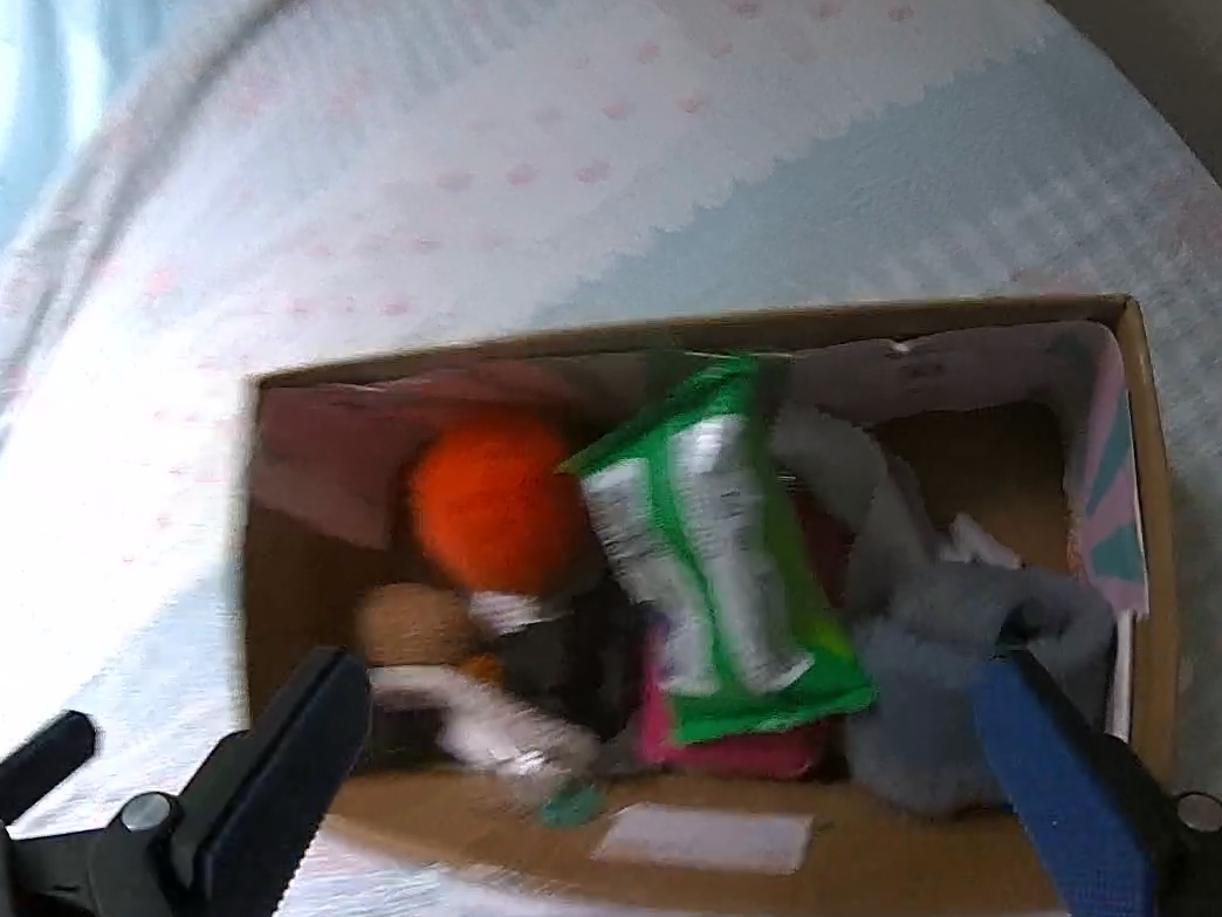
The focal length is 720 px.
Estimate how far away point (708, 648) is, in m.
0.202
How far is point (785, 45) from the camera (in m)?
0.314
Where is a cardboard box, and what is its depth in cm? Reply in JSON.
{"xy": [1000, 463], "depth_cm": 24.5}
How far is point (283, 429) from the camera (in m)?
0.261
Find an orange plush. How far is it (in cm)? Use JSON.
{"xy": [499, 517], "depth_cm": 24.5}
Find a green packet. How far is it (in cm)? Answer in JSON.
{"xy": [694, 517], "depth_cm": 19.5}
